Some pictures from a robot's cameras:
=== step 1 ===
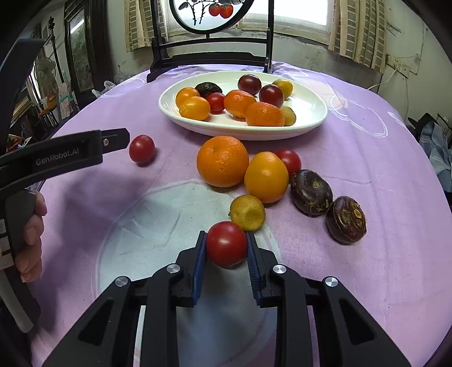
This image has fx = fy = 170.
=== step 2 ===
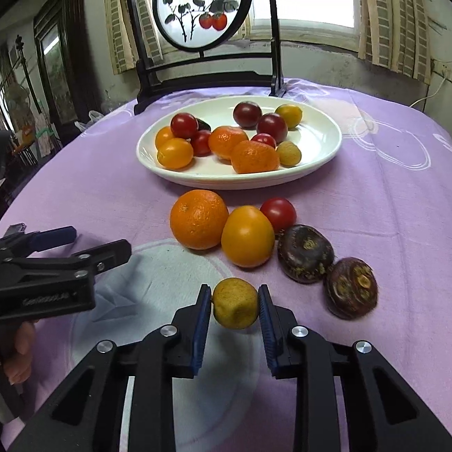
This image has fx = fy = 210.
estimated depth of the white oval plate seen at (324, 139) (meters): 0.232
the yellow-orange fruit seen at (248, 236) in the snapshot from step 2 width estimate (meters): 0.035
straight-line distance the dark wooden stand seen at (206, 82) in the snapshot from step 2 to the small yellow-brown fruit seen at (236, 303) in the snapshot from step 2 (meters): 0.503
